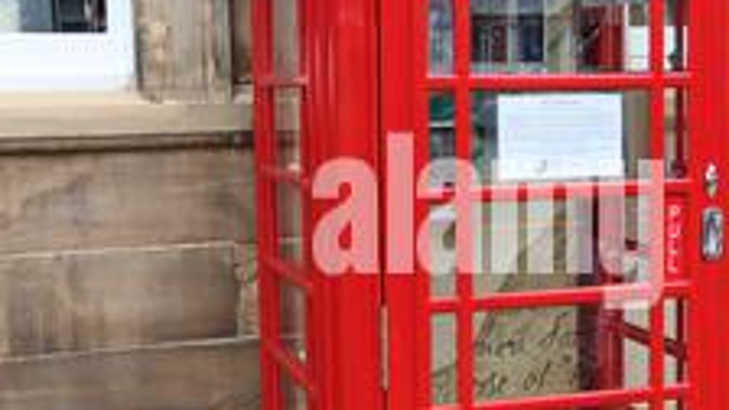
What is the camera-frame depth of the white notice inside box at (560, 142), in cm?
285.4
